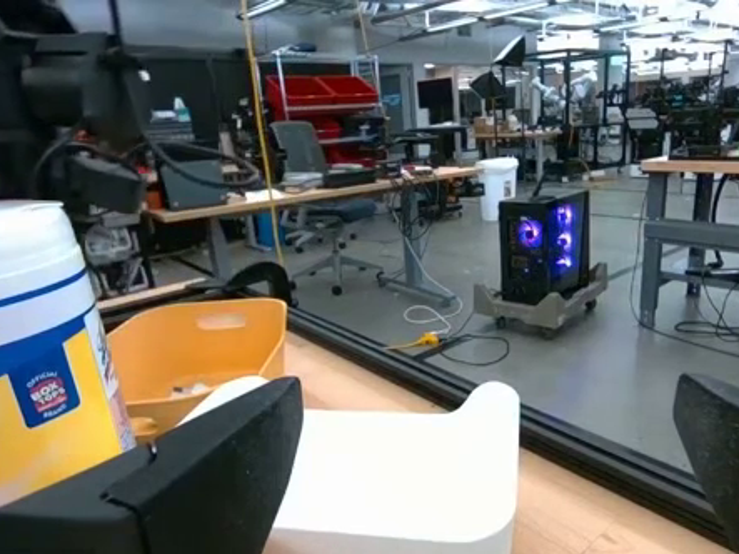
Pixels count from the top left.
> Is the dark blue label located at column 44, row 384 left or right of the gripper, and by how much? Don't use digits.
Left thirteen centimetres.
> how far till the fingertips are even with the dark blue label located at column 44, row 384
Don't use digits.
Five centimetres.
